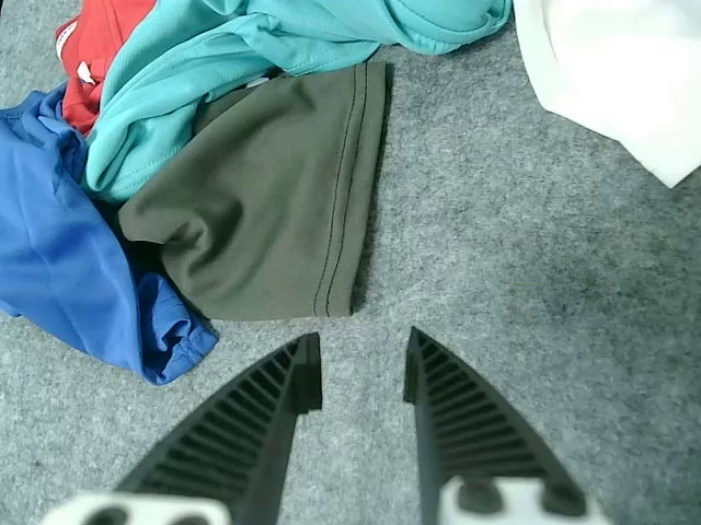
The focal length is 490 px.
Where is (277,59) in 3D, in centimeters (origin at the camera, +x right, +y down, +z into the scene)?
(-4.1, -11.5, 28.1)

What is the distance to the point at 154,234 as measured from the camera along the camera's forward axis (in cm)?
27.8

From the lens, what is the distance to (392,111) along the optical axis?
10.70 inches

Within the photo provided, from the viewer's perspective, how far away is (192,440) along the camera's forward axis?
92 millimetres

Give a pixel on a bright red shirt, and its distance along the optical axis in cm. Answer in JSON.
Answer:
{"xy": [103, 43], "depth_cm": 33.8}

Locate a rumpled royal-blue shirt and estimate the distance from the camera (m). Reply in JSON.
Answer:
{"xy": [65, 263], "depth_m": 0.279}

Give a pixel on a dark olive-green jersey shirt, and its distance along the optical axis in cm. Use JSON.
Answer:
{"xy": [264, 197], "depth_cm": 28.3}

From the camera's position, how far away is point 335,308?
0.248 meters

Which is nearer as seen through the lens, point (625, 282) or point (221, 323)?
point (625, 282)

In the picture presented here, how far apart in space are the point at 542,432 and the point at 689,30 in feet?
0.633

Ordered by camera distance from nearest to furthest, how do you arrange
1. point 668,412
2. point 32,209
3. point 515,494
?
point 515,494 < point 668,412 < point 32,209

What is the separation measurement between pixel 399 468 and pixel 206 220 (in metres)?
0.167

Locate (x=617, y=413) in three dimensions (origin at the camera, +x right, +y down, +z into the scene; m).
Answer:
(0.111, 0.063, 0.206)

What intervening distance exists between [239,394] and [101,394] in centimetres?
25.3

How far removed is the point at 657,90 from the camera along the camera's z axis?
22.5 centimetres

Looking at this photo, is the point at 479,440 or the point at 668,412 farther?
the point at 668,412

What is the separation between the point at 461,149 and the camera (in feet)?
0.836

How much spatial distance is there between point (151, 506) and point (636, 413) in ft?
0.648

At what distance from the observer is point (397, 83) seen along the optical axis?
0.274m

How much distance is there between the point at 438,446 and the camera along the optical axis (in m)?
0.090
